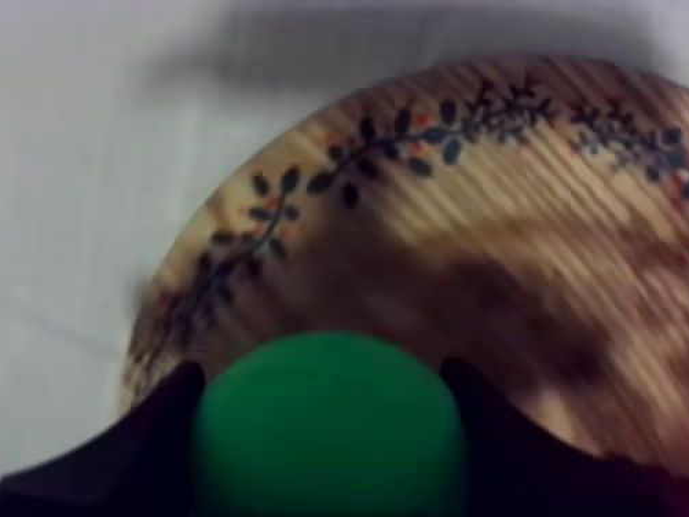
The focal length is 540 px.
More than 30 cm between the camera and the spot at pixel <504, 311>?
No.
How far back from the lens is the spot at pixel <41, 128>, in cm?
19.4
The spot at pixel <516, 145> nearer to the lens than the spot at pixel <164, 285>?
Yes.
